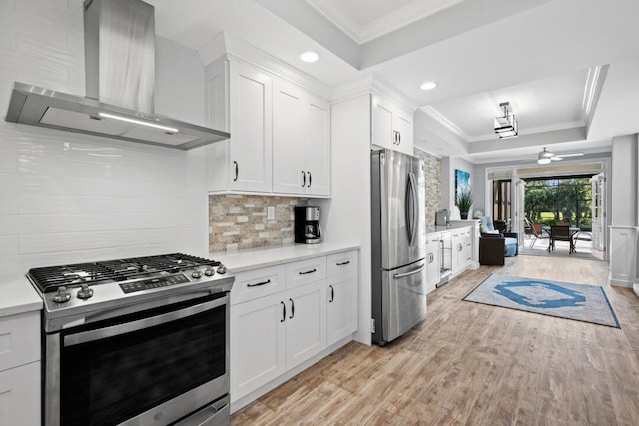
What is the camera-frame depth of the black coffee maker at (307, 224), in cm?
314.1
